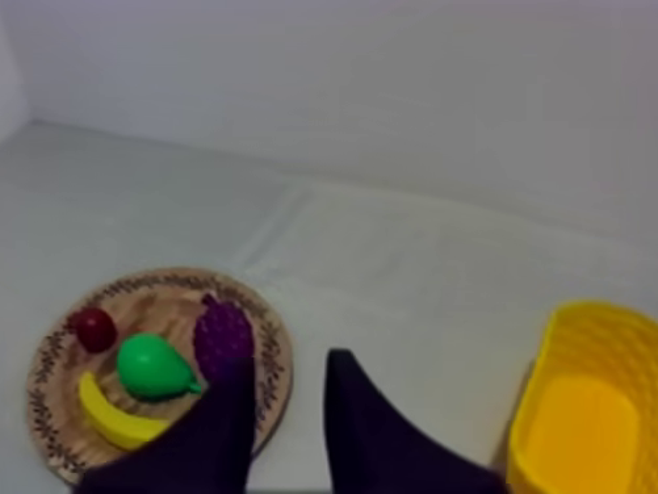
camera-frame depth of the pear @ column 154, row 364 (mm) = 475
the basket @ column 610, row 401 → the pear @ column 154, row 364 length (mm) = 481
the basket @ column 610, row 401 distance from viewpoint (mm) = 476
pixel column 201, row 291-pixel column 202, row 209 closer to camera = pixel column 201, row 291
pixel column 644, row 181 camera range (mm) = 593
